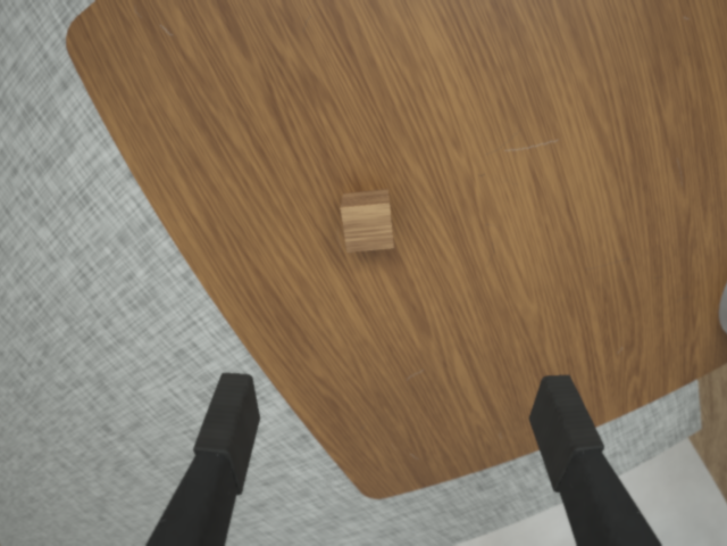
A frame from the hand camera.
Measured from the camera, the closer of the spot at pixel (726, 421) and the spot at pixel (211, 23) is the spot at pixel (211, 23).
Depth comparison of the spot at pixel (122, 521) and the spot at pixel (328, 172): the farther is the spot at pixel (122, 521).
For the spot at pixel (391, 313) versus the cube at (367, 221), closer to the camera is the cube at (367, 221).
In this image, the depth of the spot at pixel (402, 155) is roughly 244 millimeters.
